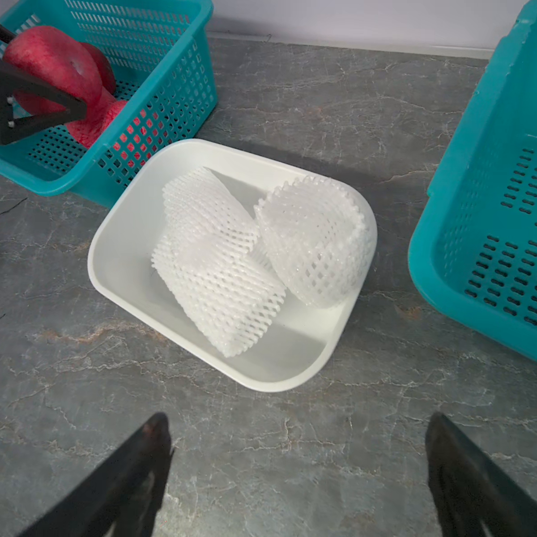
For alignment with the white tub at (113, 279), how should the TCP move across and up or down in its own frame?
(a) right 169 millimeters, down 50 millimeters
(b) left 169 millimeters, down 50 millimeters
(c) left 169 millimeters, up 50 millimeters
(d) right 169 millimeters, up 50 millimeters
b
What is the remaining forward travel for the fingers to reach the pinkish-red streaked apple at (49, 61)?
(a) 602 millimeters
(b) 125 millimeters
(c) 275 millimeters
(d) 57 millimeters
c
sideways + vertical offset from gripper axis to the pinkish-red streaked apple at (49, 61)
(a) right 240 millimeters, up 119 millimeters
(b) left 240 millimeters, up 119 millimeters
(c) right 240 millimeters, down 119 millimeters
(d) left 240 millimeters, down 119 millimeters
b
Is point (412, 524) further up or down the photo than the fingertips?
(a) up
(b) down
b
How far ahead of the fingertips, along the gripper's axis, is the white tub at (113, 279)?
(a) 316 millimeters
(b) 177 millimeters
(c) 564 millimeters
b
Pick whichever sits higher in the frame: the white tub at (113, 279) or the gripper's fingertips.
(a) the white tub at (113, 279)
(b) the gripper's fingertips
a
